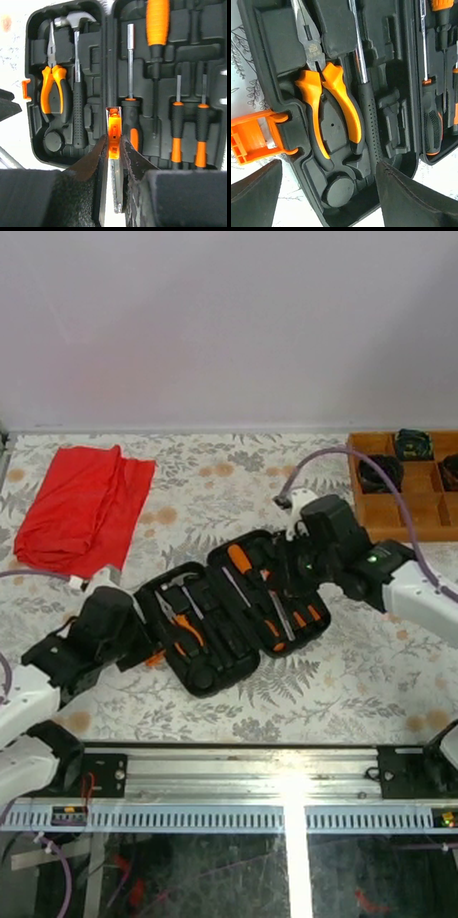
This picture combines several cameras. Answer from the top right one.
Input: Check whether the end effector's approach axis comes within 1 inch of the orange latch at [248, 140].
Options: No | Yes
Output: No
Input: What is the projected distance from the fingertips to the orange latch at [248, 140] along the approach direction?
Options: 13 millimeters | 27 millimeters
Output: 27 millimeters
